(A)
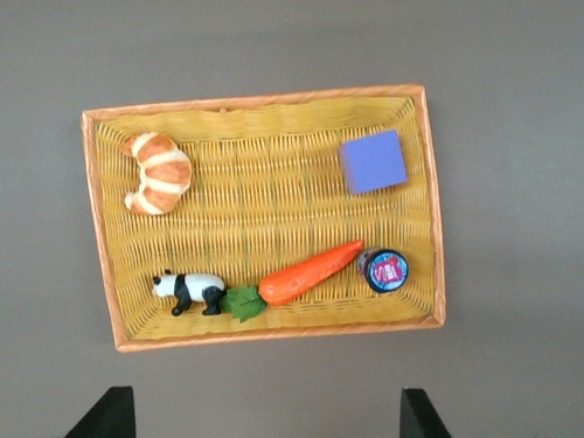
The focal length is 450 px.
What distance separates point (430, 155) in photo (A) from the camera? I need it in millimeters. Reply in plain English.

The estimated depth of point (430, 155) in photo (A) from the camera is 518 mm.

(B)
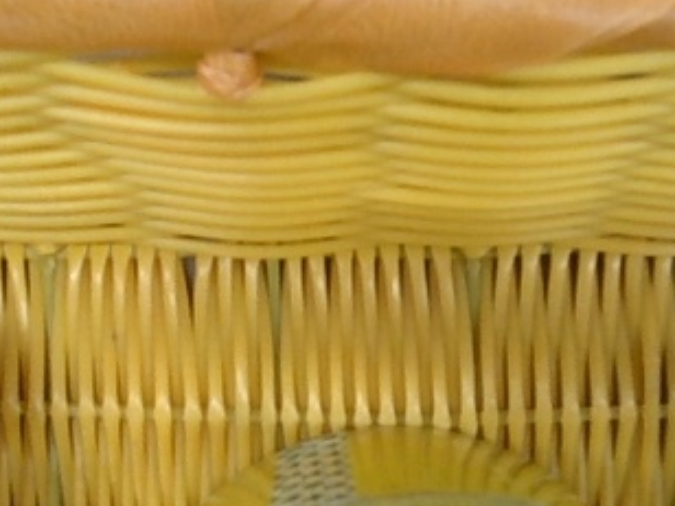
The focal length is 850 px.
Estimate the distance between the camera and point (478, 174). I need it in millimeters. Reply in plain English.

Relative to the camera, point (478, 174) sits at a depth of 149 mm.

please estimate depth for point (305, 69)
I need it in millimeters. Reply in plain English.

The camera depth at point (305, 69) is 125 mm.

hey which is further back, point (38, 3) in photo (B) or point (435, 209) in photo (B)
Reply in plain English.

Of point (38, 3) in photo (B) and point (435, 209) in photo (B), the one farther from the camera is point (435, 209) in photo (B).

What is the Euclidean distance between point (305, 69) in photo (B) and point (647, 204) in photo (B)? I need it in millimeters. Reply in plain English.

Point (647, 204) in photo (B) lies at a distance from point (305, 69) in photo (B) of about 73 mm.

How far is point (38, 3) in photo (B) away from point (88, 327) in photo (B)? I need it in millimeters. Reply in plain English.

Measured point to point, point (38, 3) in photo (B) and point (88, 327) in photo (B) are 78 mm apart.

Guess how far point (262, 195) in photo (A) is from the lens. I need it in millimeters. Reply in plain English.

The camera depth at point (262, 195) in photo (A) is 583 mm.

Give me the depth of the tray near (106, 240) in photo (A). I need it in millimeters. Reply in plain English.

As far as I can tell, the tray near (106, 240) in photo (A) is 532 mm from the camera.

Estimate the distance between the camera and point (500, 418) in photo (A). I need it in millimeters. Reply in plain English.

The z-distance from the camera to point (500, 418) in photo (A) is 594 mm.

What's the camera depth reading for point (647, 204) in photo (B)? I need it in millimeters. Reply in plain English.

Along the camera's viewing axis, point (647, 204) in photo (B) is 161 mm out.

